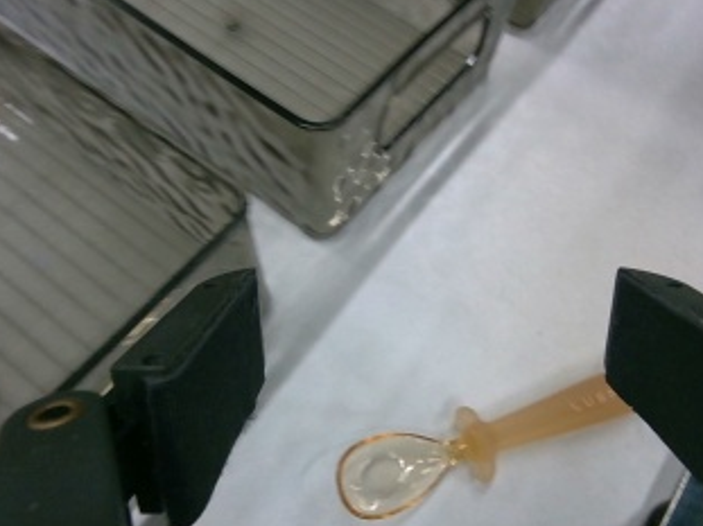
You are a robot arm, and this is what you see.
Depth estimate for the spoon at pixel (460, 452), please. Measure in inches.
7.1 inches
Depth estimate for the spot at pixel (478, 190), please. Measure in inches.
9.4 inches
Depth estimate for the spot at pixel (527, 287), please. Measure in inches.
8.5 inches
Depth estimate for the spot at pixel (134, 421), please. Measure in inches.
2.7 inches
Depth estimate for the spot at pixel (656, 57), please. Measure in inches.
11.4 inches
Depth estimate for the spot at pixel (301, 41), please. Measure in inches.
11.0 inches
